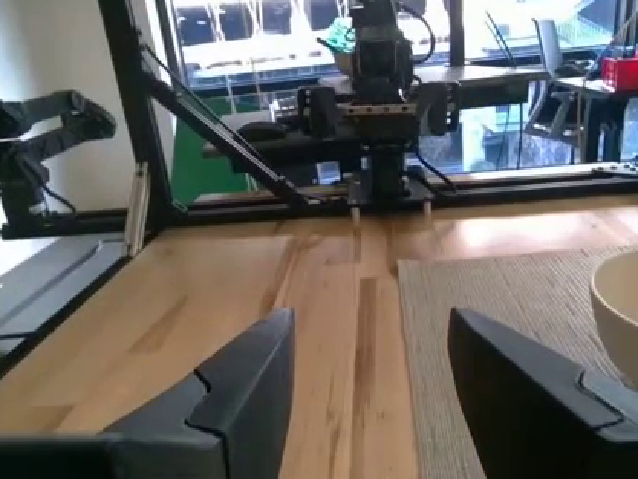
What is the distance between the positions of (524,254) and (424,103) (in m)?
0.204

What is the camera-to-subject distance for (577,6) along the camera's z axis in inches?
119.98

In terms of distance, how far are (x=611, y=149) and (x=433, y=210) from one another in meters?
2.394

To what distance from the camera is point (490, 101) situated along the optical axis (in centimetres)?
110.1

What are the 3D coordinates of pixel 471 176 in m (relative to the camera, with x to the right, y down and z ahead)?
(0.252, -0.103, 0.816)

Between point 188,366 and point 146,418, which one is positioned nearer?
point 146,418

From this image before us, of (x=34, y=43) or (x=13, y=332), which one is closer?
(x=13, y=332)

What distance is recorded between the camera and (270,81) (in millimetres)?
3377

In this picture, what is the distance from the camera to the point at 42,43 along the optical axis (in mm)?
2950

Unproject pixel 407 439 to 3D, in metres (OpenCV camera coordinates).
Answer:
(0.057, 0.129, 0.319)

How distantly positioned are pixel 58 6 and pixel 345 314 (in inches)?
129.44

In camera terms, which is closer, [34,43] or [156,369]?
[156,369]

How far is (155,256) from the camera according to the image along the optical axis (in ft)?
2.251

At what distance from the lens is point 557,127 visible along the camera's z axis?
105.99 inches

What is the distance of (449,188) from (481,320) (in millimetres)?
691

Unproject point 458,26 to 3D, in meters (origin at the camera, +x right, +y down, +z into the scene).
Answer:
(0.429, -0.654, 1.525)

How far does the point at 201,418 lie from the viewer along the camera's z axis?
0.062 metres

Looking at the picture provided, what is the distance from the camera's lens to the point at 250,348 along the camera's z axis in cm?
8.4

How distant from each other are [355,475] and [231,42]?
134.57 inches

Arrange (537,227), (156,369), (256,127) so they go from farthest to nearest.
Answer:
(256,127)
(537,227)
(156,369)

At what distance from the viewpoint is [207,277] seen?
0.598 m

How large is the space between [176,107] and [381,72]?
1.095 ft

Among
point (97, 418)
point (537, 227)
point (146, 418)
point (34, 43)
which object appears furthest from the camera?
point (34, 43)
